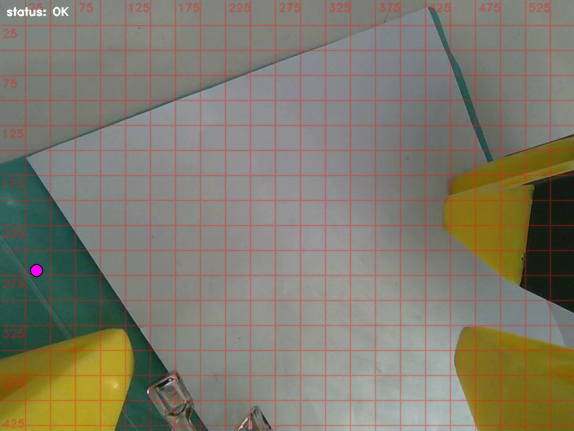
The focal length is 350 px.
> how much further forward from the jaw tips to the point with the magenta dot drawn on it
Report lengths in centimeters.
Something like 1 centimeter.
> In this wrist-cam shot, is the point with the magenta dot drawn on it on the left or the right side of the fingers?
Left.
